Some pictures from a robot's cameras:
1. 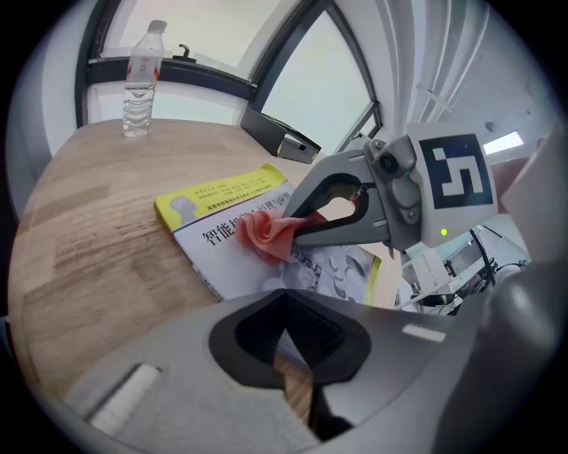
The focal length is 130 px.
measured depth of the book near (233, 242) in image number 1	0.119 meters.
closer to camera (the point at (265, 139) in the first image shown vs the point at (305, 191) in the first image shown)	The point at (305, 191) in the first image shown.
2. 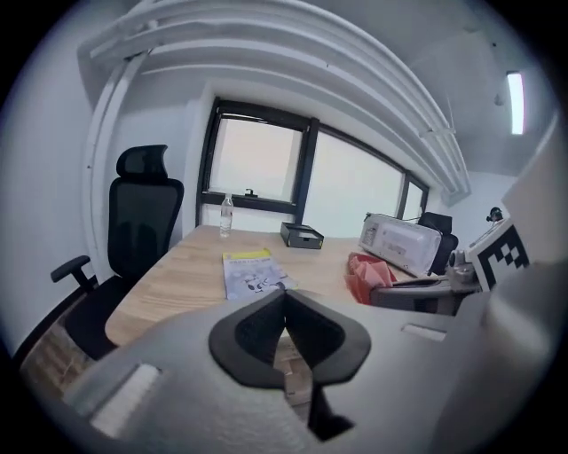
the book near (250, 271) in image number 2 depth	0.410 meters.
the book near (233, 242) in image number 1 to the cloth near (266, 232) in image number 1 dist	0.032 meters.
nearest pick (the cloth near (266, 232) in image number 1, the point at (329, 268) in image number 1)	The cloth near (266, 232) in image number 1.
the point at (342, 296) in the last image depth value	0.364 meters.
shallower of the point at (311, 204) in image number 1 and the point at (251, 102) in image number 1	The point at (311, 204) in image number 1.
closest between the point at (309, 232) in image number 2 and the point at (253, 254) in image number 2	The point at (253, 254) in image number 2.
